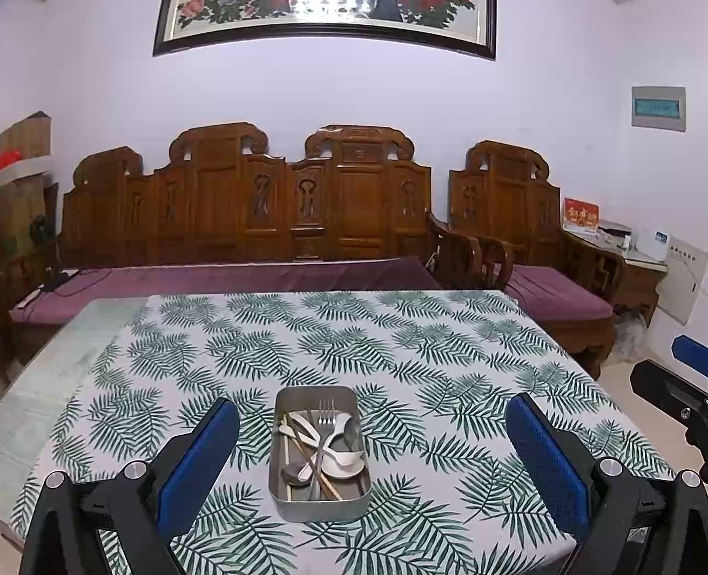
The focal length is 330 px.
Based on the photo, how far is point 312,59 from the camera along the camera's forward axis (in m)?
1.337

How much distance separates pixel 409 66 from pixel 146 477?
178.1 centimetres

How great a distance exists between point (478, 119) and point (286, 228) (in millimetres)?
1131

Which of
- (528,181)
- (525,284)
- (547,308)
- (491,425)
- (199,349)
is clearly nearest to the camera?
(491,425)

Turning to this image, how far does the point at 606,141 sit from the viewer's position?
5.002 ft

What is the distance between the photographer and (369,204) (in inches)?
60.97

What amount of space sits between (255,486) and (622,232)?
7.292ft

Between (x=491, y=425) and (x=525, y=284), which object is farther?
(x=525, y=284)

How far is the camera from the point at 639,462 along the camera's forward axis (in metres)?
0.350

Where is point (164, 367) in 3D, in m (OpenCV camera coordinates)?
(-0.396, 0.159, 0.596)

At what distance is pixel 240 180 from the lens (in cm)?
147.3

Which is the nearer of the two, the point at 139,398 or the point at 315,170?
the point at 139,398

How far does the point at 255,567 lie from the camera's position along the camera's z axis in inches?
10.32

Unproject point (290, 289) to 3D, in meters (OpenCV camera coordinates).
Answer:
(-0.240, 0.005, 1.250)

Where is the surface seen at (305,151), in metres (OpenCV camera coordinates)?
(-0.239, -0.654, 1.499)

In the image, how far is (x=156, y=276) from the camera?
133.9cm

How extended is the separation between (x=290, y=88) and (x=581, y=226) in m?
1.781

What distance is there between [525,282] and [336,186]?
3.205 feet

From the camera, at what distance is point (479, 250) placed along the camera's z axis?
1.055 metres

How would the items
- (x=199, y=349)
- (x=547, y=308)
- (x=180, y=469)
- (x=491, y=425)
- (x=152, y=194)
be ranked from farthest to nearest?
(x=152, y=194) → (x=547, y=308) → (x=199, y=349) → (x=491, y=425) → (x=180, y=469)

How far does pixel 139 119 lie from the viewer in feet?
4.384

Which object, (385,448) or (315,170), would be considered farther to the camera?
(315,170)

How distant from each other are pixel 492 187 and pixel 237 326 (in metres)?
1.433
